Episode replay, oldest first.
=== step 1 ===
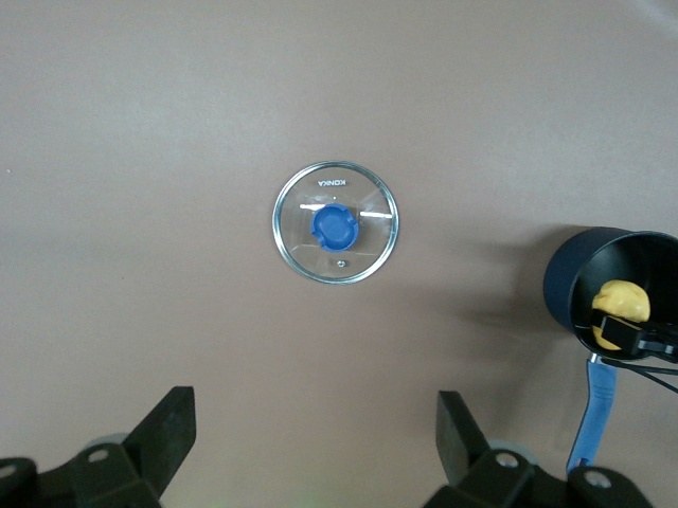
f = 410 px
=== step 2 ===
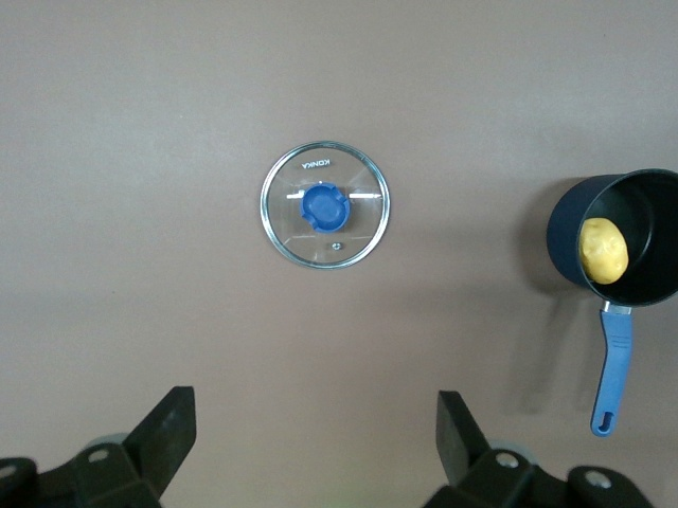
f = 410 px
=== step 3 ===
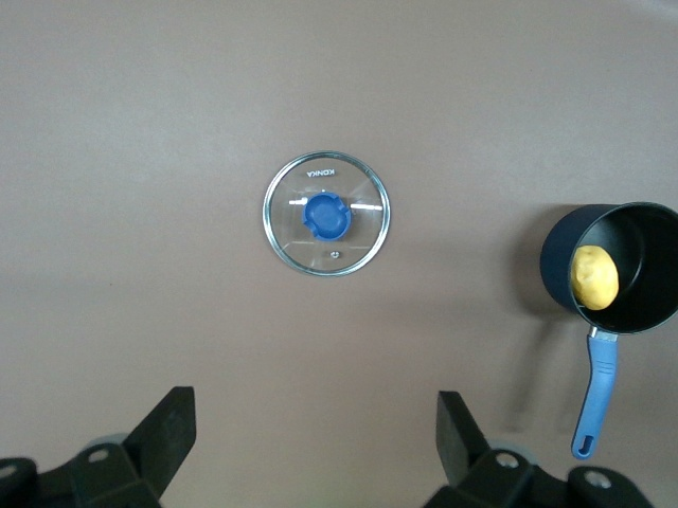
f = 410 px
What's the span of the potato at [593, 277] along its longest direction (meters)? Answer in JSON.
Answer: {"result_m": 0.085}
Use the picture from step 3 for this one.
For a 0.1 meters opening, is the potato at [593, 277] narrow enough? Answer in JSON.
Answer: {"result": true}
